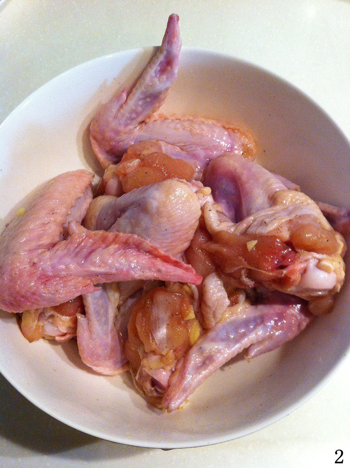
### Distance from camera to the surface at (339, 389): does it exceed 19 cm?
yes

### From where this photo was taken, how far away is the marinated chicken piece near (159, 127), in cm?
Depth: 34.0 cm.

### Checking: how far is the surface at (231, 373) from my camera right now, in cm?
Its depth is about 30.7 cm.

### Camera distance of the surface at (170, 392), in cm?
28.4 cm.

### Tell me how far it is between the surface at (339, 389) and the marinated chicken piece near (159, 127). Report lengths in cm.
That's roughly 19.9 cm.

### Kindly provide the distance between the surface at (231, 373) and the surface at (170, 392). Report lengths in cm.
Roughly 4.2 cm in a straight line.

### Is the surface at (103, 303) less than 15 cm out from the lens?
no

